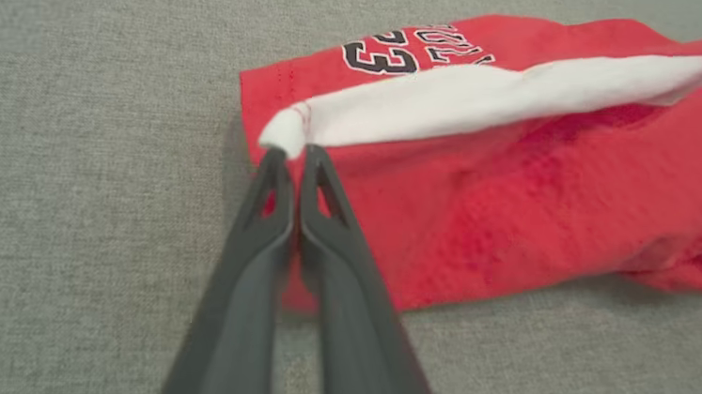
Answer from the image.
What's the distance to the point at [228, 92] from the camera position?
A) 7.0 inches
B) 12.6 inches
C) 22.6 inches
D) 3.9 inches
A)
Can you tell if the point at [441, 44] is closer to the camera than the point at [224, 162]?
A) No
B) Yes
A)
Is the camera closer to the point at [154, 176] than to the point at [124, 45]?
A) Yes
B) No
A)
What distance separates the point at [72, 215] from the camera?
A) 3.0 inches
B) 1.7 inches
C) 5.3 inches
D) 9.2 inches
C)
Depth to the point at [15, 136], please.
A) 5.4 inches
B) 2.7 inches
C) 21.4 inches
D) 10.8 inches
A)
Calculate the distance from the point at [224, 162] to the point at [15, 136].
A) 4.2 inches
B) 1.2 inches
C) 2.8 inches
D) 1.8 inches
C)
